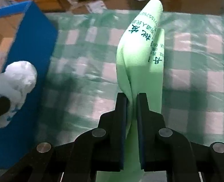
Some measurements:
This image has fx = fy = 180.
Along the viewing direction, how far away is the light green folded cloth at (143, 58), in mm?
123
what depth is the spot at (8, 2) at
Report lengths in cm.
83.4
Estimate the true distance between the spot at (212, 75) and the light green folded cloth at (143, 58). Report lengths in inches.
7.8
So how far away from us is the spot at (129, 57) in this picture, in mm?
121
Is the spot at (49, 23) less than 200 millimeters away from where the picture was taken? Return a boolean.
false
